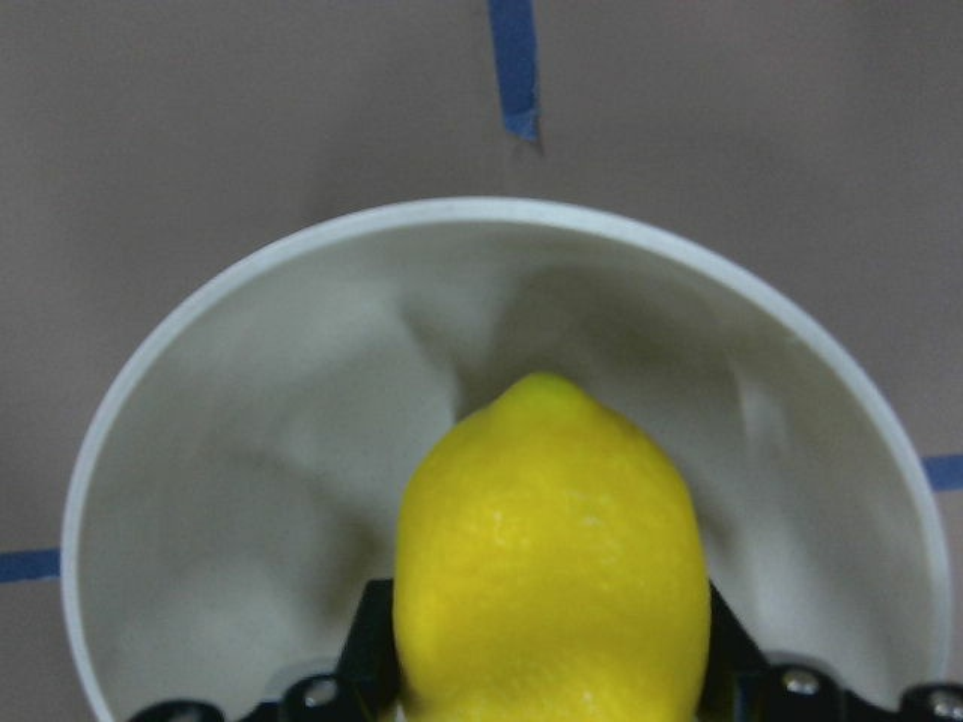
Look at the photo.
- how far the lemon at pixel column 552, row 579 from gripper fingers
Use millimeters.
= 50
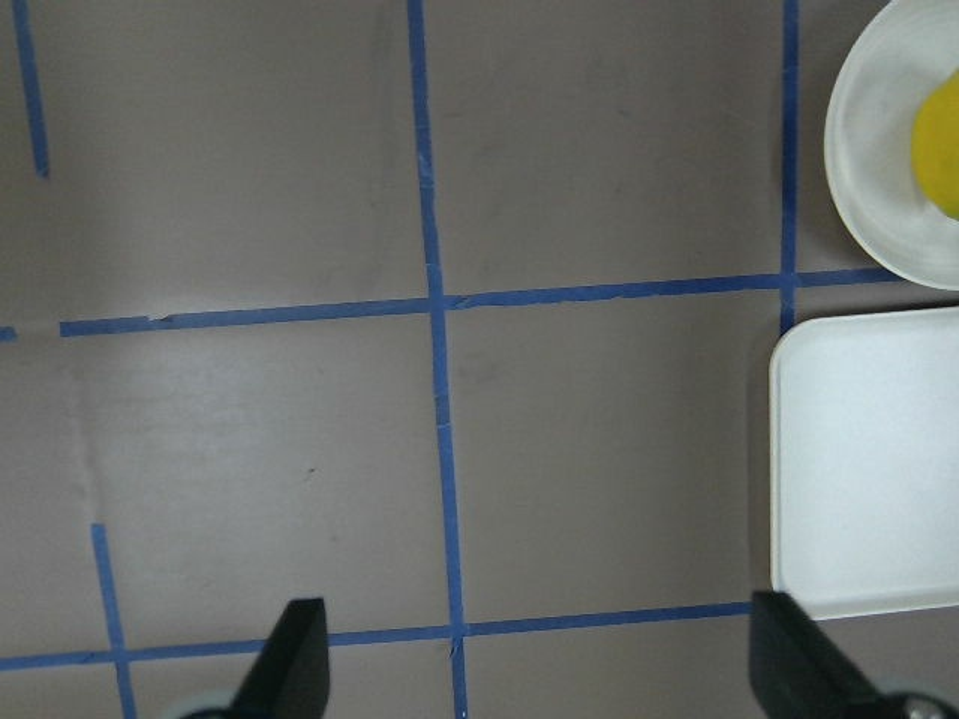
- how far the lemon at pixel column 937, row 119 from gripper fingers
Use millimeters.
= 419
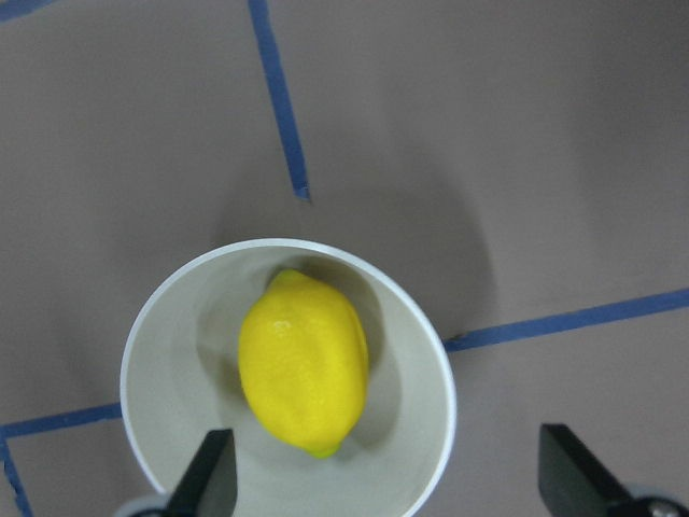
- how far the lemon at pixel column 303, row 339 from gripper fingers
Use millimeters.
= 84
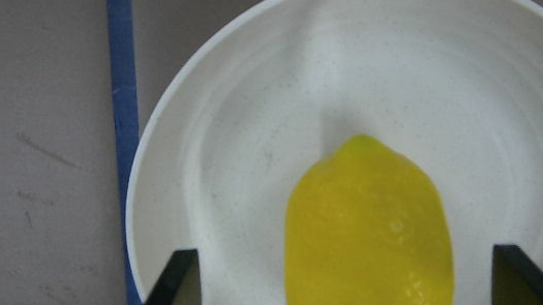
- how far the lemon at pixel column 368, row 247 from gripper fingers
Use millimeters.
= 17
